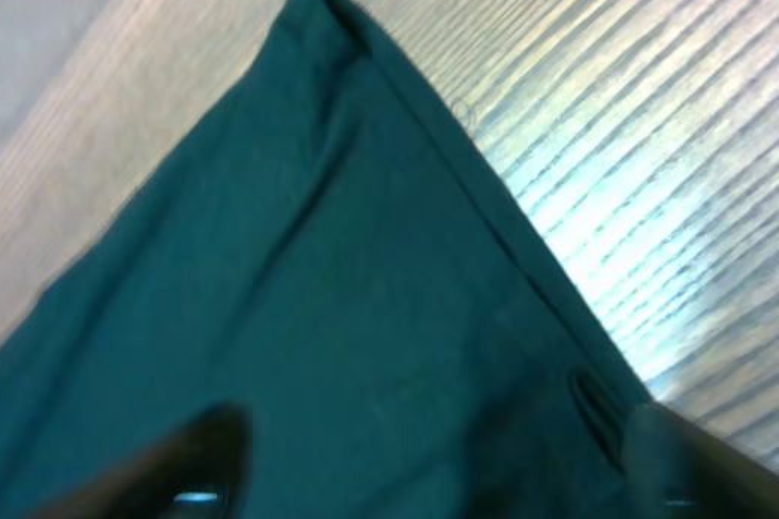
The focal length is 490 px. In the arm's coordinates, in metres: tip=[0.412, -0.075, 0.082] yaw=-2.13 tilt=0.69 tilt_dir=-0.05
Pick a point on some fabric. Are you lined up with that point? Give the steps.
Fabric: pixel (319, 281)
Going straight down, the gripper lands at: (530, 380)
Gap right in the picture ≈ -0.096 m
Gap up in the picture ≈ 0.039 m
Picture right, in the arm's axes = (cos(yaw), sin(yaw)) = (cos(-2.13), sin(-2.13)) = (-0.531, -0.848)
Picture up, in the arm's axes = (-sin(yaw), cos(yaw)) = (0.848, -0.531)
Move = gap right * picture right + gap up * picture up = -0.096 * (-0.531, -0.848) + 0.039 * (0.848, -0.531) = (0.084, 0.061) m
Goal = tip + move = (0.412, -0.075) + (0.084, 0.061) = (0.496, -0.014) m
Distance to move = sqrt(0.084^2 + 0.061^2) = 0.104 m
Lined up (within 0.02 m)? 0.104 >= 0.02, so no
